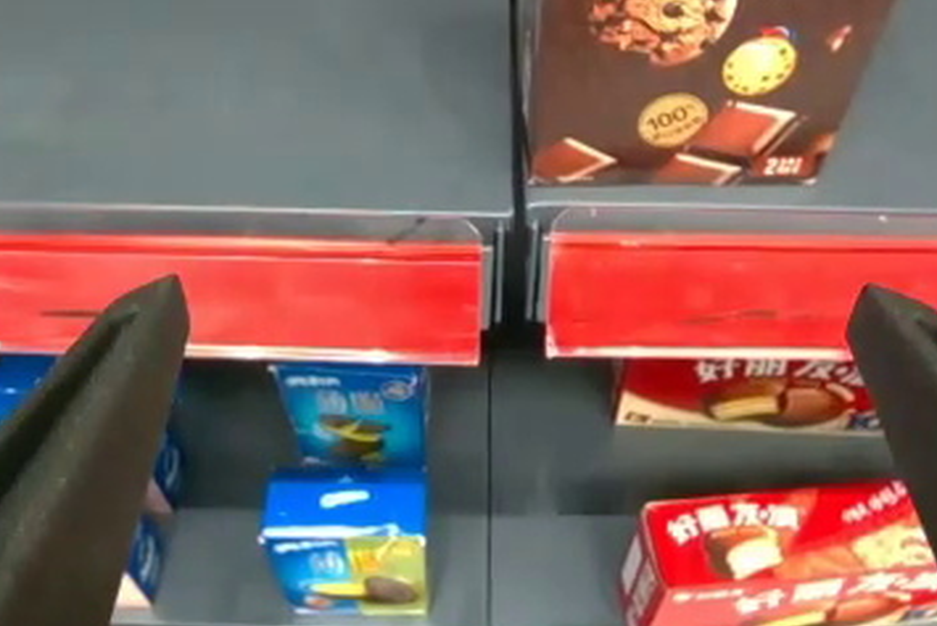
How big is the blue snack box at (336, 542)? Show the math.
Real span ≈ 9.3 cm
Endpoints: (262, 542), (423, 542)
Apparent span = 423 − 262 = 161 px
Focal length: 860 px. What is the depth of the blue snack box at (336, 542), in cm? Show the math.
Depth = focal length × real span ÷ apparent span = 860 × 9.3 ÷ 161 = 49.7 cm
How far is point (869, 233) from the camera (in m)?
0.255
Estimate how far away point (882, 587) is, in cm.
50.6
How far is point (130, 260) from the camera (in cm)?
26.2
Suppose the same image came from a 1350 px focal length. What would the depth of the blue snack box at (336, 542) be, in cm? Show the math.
Depth = focal length × real span ÷ apparent span = 1350 × 9.3 ÷ 161 = 78.0 cm
